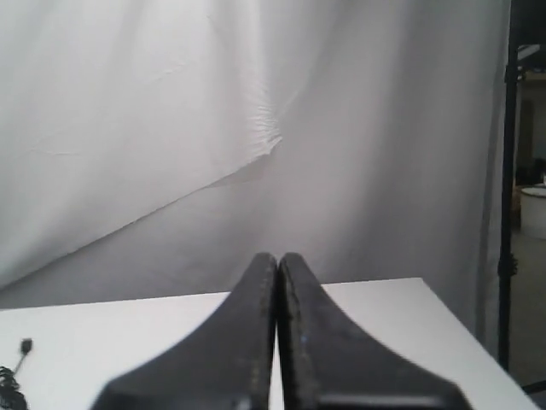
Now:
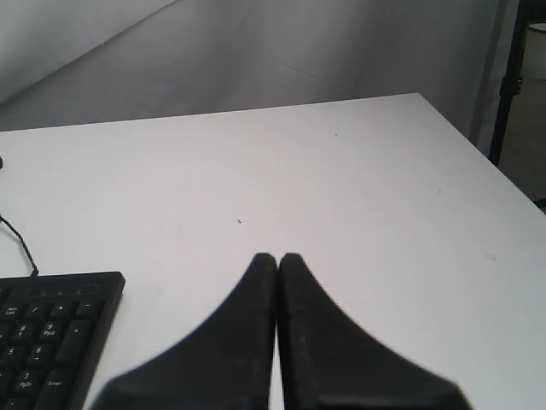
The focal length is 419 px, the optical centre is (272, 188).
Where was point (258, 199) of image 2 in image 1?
hidden
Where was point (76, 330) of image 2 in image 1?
out of view
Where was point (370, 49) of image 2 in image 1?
[372, 230]
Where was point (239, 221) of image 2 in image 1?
out of view
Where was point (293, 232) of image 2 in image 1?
out of view
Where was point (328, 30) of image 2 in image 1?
[334, 213]
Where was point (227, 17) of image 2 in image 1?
[245, 201]
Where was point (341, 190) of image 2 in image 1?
hidden
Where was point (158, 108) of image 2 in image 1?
[176, 277]
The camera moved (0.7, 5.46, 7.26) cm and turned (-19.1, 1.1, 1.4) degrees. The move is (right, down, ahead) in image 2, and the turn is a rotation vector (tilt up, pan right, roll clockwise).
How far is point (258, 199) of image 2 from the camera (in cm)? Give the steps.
Match in image 1: hidden, so can't triangulate
Estimated depth ≈ 46.6 cm
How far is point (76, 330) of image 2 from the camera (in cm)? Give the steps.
Match in image 1: out of view, so can't triangulate
Estimated depth ≈ 29.9 cm
